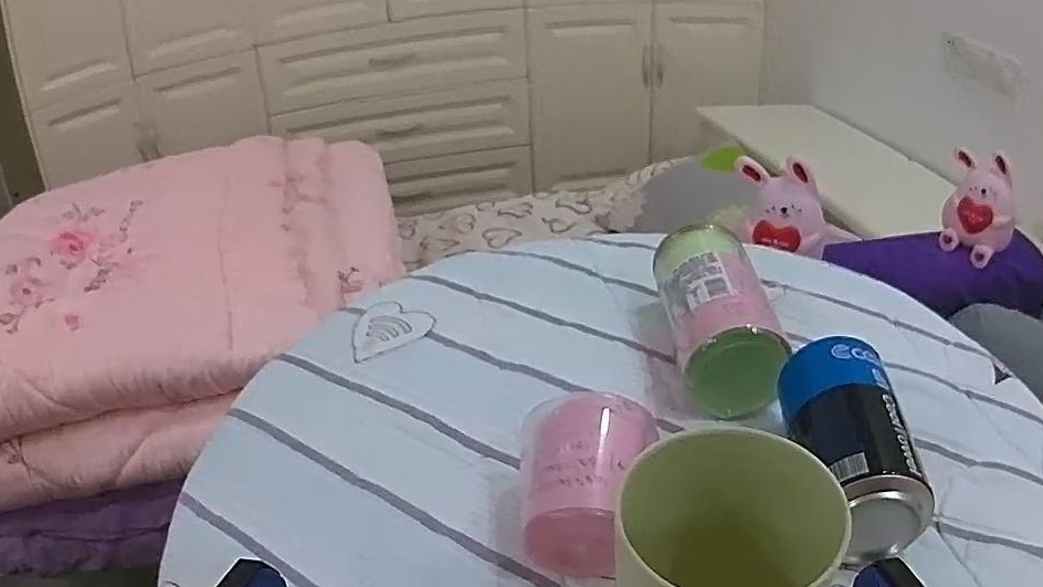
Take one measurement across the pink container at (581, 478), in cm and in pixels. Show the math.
Real size ≈ 8.8 cm
Edges: (547, 572), (605, 393)
Apparent size = √((605 − 547)² + (572 − 393)²) = 188 px
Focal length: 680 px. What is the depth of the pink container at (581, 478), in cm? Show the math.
Depth = focal length × real size ÷ apparent size = 680 × 8.8 ÷ 188 = 31.8 cm
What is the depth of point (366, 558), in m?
0.320
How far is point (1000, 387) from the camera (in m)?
0.407
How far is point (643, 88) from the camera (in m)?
2.036
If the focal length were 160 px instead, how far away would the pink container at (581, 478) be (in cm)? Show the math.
Depth = focal length × real size ÷ apparent size = 160 × 8.8 ÷ 188 = 7.5 cm
